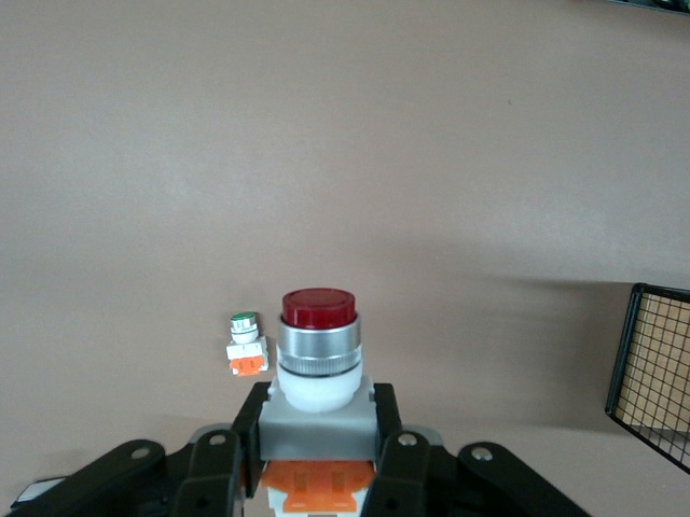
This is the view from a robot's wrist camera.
The camera sees pixel [628, 376] at a depth of 46.6 centimetres.
Pixel [79, 167] appears at a camera distance of 43.9 centimetres.
Pixel [313, 166] and pixel [79, 167] sit about 24.8 centimetres from each other.
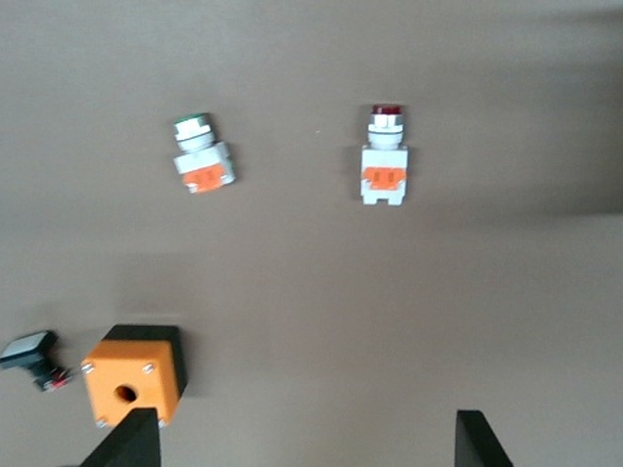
The camera sees pixel [239, 392] at a depth of 54.5 centimetres.
Pixel [560, 49] appears at a camera distance of 40.0 centimetres.
Pixel [53, 366] and pixel [356, 286] sit about 33.5 centimetres from each other.
